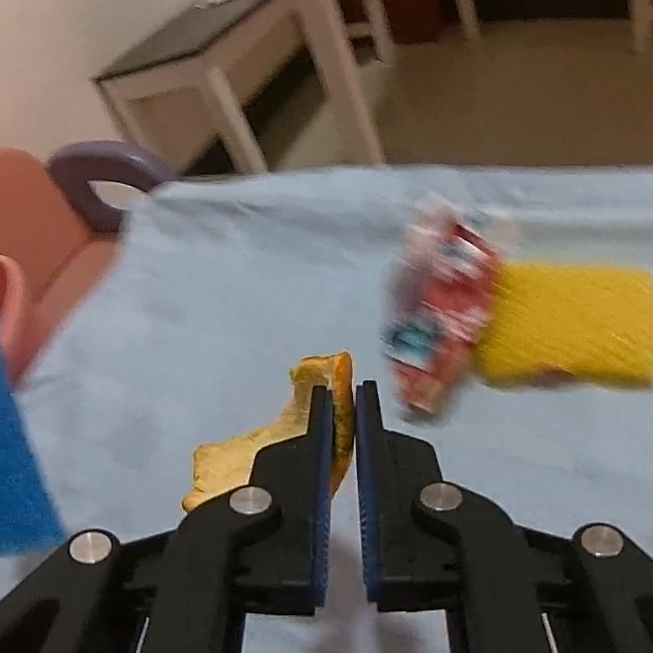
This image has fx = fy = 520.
the crumpled wrapper est. width: 44 mm.
the crumpled wrapper long side: 86 mm.
the crumpled wrapper camera distance: 204 mm.
